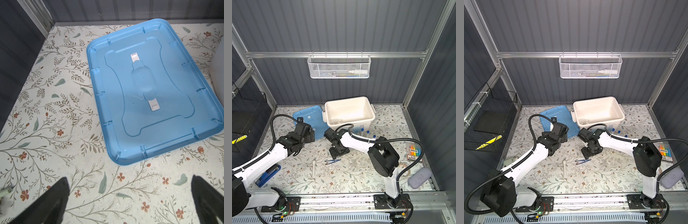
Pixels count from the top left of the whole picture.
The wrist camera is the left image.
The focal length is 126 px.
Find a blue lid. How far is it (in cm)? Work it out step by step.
Position in the image: (174, 87)
Edges: (129, 27), (172, 150)
Size in pixels = sqrt((172 - 129)**2 + (150 - 27)**2) = 130 px
Physical size ~ 33.1 cm
Depth = focal length * physical size / size in pixels = 126 * 33.1 / 130 = 32.1 cm
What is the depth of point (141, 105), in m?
0.286
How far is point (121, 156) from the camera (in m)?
0.254
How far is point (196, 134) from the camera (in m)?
0.245
